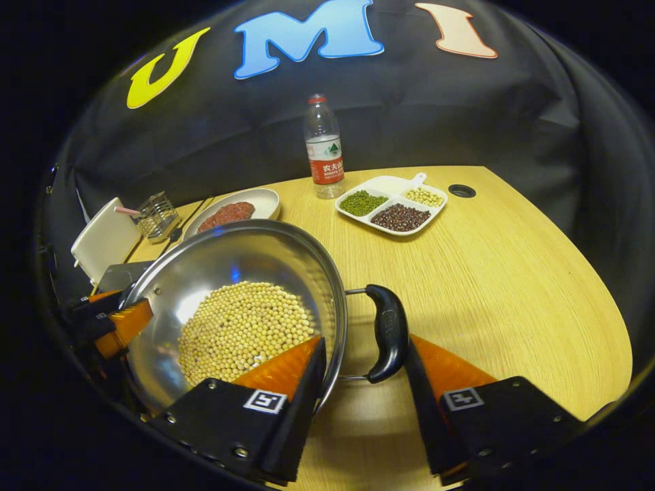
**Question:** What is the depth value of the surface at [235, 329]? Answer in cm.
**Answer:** around 20.1 cm

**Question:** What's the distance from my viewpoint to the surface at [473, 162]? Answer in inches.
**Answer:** around 17.5 in

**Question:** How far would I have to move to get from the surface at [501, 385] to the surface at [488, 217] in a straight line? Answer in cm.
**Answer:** around 32.3 cm

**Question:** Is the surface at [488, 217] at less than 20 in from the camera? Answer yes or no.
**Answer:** yes

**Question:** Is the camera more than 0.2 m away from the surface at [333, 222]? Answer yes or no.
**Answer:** yes

